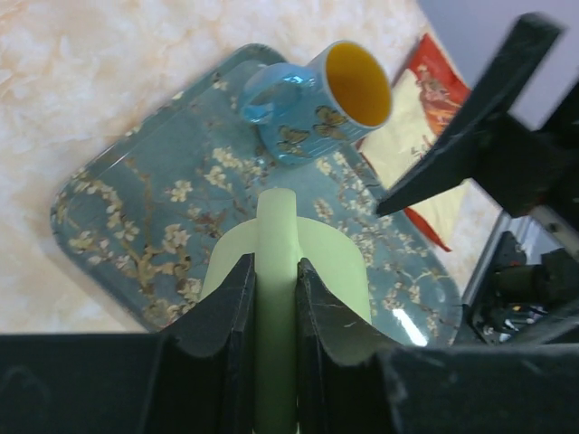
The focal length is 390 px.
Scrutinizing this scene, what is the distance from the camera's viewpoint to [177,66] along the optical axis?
1.259 feet

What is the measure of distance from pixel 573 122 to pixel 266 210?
0.581 feet

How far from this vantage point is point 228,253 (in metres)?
0.181

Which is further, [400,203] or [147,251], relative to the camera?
[147,251]

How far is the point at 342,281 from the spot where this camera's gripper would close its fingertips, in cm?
3.4

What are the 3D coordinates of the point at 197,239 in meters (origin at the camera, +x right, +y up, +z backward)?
(-0.085, -0.020, -0.359)

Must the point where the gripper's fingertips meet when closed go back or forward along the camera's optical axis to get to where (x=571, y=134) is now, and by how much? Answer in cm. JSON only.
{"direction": "forward", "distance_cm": 5.9}

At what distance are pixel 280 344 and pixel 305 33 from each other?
469 mm

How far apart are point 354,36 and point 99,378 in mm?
586

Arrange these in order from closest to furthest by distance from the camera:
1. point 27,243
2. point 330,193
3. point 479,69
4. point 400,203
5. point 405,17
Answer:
point 400,203 < point 27,243 < point 330,193 < point 405,17 < point 479,69

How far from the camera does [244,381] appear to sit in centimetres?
7.7

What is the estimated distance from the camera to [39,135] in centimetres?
30.4

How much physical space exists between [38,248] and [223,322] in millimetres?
274

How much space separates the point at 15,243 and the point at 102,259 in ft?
0.205

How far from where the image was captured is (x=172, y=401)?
3.8cm

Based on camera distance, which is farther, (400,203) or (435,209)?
(435,209)

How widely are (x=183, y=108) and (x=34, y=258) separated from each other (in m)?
0.185

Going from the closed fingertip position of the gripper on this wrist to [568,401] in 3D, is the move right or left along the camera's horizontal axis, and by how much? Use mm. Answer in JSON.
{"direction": "right", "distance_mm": 28}

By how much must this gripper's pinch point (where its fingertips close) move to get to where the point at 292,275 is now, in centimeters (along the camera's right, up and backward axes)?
(0.7, 0.2, 3.1)

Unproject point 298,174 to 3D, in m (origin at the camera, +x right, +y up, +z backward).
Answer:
(0.009, 0.047, -0.437)

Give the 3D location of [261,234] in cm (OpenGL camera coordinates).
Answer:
(-0.9, -0.6, -12.6)

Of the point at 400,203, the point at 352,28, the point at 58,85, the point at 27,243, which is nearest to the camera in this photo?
the point at 400,203

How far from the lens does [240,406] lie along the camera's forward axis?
6.7cm

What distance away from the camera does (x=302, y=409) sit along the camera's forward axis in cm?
8.5

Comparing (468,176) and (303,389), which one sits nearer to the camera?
(303,389)

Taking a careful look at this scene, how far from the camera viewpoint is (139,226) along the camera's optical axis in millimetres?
333

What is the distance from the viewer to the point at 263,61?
17.15 inches
